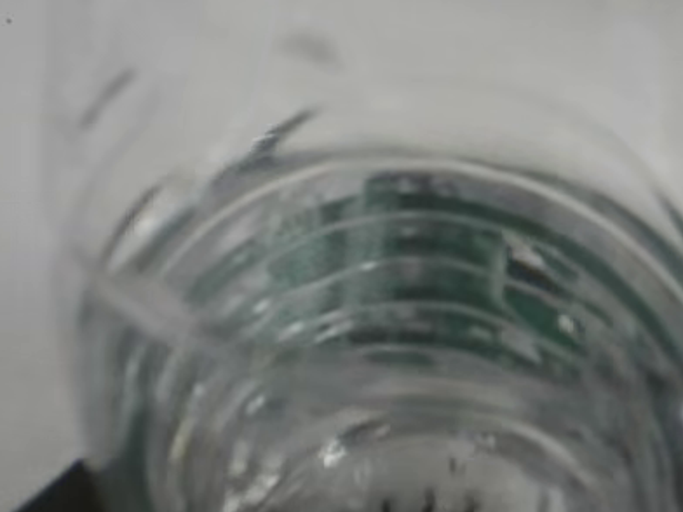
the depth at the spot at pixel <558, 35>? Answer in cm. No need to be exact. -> 27
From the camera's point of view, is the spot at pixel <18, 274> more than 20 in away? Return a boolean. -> False
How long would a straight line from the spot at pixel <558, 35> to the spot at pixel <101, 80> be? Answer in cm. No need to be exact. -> 14
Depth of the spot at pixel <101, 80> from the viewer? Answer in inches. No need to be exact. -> 9
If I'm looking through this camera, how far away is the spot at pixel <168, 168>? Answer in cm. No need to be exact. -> 21
